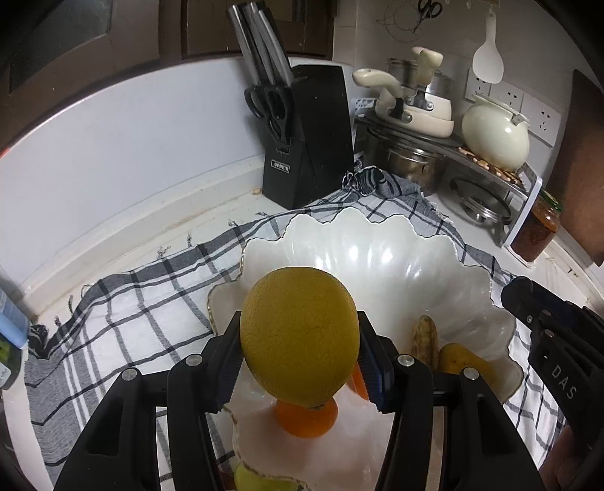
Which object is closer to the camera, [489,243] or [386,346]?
[386,346]

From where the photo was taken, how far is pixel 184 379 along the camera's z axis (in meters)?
0.062

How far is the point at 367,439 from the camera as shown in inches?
5.65

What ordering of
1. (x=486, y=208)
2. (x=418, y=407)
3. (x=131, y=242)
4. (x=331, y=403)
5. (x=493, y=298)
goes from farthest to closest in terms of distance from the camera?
(x=486, y=208), (x=131, y=242), (x=493, y=298), (x=331, y=403), (x=418, y=407)

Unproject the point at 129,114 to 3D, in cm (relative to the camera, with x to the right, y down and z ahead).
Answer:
(-22.4, -18.7, 20.1)

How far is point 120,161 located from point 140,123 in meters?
0.059

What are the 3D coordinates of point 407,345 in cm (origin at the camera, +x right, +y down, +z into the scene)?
(11.0, 9.0, 20.5)

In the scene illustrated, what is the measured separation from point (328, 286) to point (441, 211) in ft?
1.437

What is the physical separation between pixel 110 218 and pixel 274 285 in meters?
0.333

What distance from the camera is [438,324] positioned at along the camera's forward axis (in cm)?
21.9

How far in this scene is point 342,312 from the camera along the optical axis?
0.085 meters

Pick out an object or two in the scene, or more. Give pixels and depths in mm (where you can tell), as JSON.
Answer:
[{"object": "yellow pear-shaped fruit", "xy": [463, 365]}, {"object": "black knife block", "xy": [308, 136], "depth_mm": 291}, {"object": "grey checked cloth", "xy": [125, 321], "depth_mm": 214}, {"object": "white scalloped bowl", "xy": [378, 257], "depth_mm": 261}, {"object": "brownish banana", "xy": [425, 340], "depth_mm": 182}, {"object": "green fruit", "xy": [245, 478]}]

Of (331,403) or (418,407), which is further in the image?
(331,403)

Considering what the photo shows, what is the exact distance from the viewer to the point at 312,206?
1.215 feet

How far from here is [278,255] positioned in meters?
0.229

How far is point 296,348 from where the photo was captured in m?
0.077

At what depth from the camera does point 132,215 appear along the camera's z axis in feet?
0.928

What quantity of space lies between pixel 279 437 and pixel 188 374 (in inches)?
4.43
